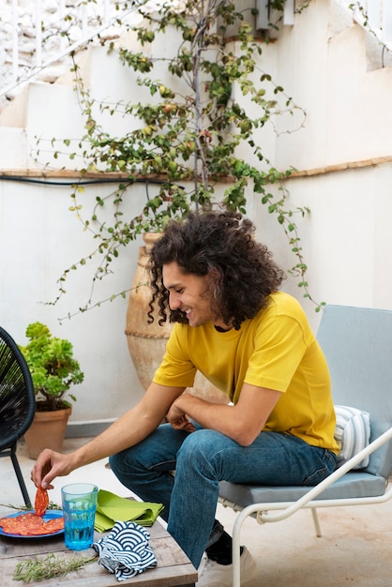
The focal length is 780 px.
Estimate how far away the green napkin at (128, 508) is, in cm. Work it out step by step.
Endpoints: (97, 496), (160, 512)
Actual size ≈ 15.3 cm
Apparent size = √((160 - 97)² + (512 - 496)²) = 65 px
Distance from the camera = focal length · actual size / apparent size = 780 · 15.3 / 65 = 183.6 cm
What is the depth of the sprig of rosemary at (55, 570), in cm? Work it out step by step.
Endpoints: (14, 574), (96, 558)
Actual size ≈ 16.6 cm
Apparent size = √((96 - 14)² + (574 - 558)²) = 84 px
Distance from the camera = focal length · actual size / apparent size = 780 · 16.6 / 84 = 154.1 cm
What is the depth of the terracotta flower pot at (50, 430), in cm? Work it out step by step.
Endpoints: (70, 407), (30, 458)
Actual size ≈ 31.7 cm
Apparent size = √((70 - 30)² + (458 - 407)²) = 65 px
Distance from the camera = focal length · actual size / apparent size = 780 · 31.7 / 65 = 380.4 cm
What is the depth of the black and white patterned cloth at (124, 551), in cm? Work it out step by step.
Endpoints: (98, 560), (150, 537)
Actual size ≈ 11.5 cm
Apparent size = √((150 - 98)² + (560 - 537)²) = 57 px
Distance from the camera = focal length · actual size / apparent size = 780 · 11.5 / 57 = 157.4 cm
